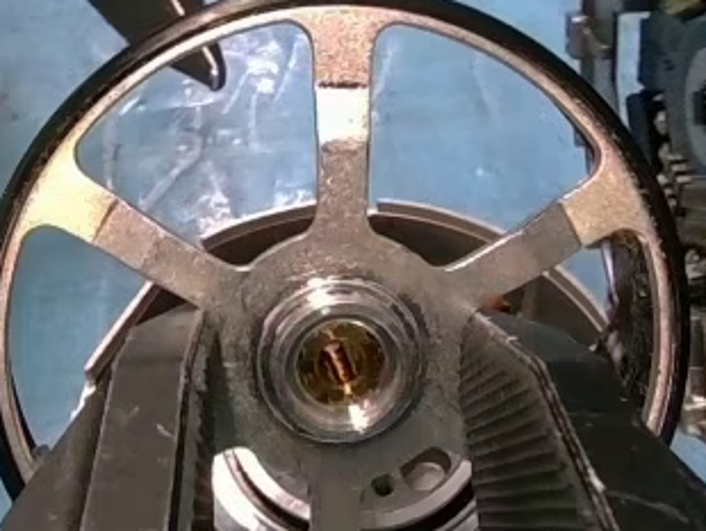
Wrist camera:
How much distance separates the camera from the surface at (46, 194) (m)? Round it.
0.10 m
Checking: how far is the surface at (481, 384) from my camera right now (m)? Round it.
0.09 m
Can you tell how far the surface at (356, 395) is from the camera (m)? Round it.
0.10 m
